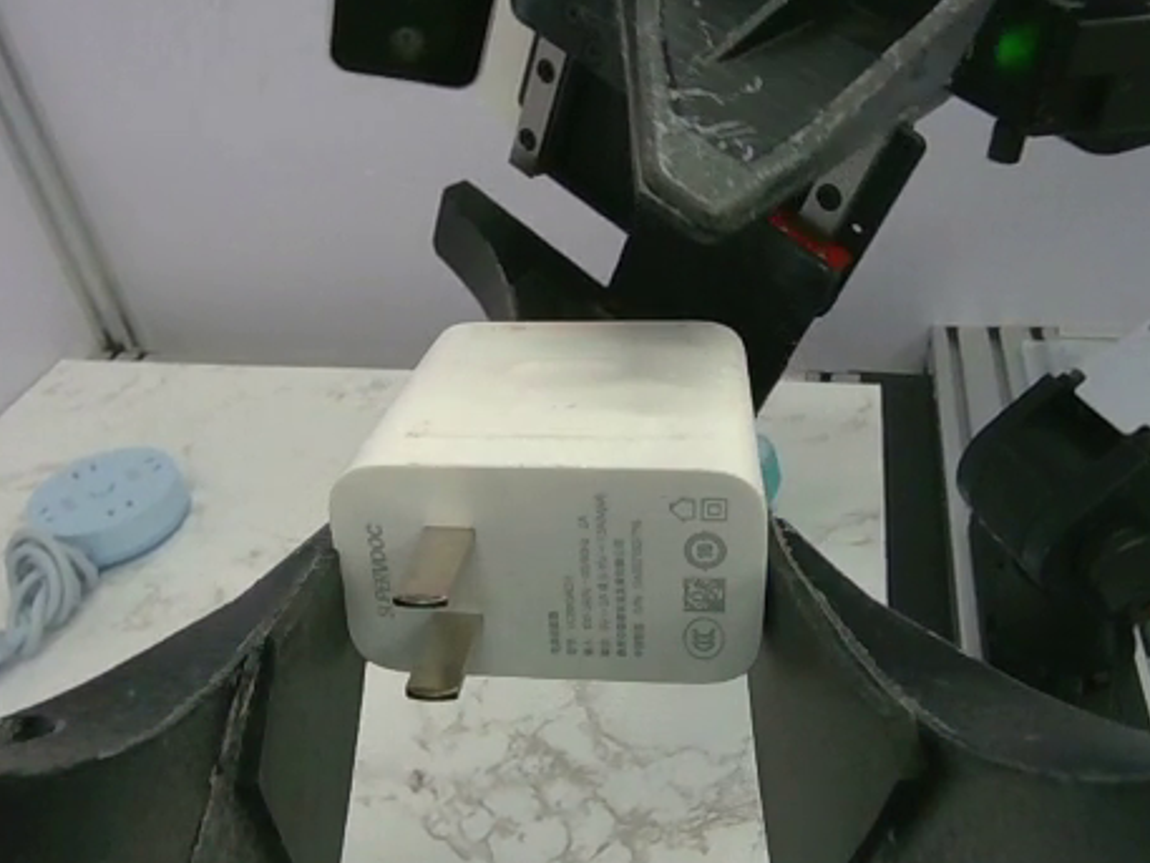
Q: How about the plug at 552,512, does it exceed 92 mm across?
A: no
